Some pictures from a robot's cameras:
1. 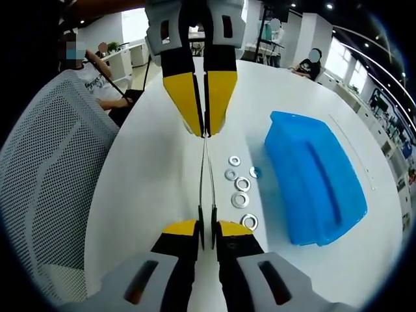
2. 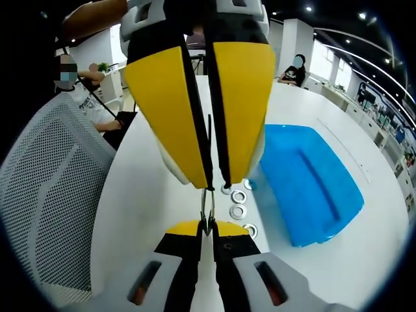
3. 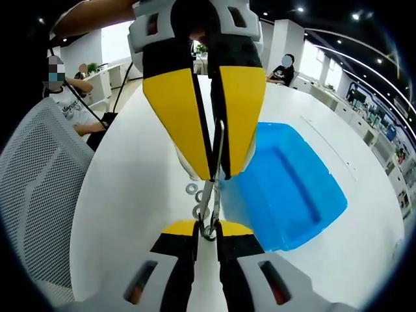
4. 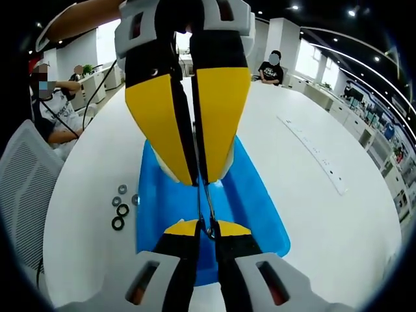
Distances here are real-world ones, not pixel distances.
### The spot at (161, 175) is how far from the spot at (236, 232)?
It's about 5.4 inches.

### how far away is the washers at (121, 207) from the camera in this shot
Estimated at 5.8 inches.

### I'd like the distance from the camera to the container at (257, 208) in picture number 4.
Somewhere near 5.2 inches.

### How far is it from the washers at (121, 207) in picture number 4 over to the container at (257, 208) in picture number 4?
It's about 6.5 inches.

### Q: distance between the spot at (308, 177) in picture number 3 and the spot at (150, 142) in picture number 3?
roughly 10.4 inches

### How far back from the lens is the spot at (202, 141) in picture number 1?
Roughly 7.6 inches from the viewpoint.

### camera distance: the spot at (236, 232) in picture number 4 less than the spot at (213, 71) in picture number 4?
nope

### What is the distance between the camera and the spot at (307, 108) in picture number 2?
16.4 inches.

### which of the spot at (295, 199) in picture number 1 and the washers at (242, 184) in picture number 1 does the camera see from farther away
The washers at (242, 184) in picture number 1 is deeper.

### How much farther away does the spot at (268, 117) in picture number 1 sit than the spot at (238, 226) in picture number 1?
I'd say 6.1 inches.

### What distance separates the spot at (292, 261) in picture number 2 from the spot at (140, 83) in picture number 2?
approx 7.5 inches

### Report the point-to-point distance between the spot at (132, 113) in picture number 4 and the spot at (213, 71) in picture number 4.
roughly 1.4 inches

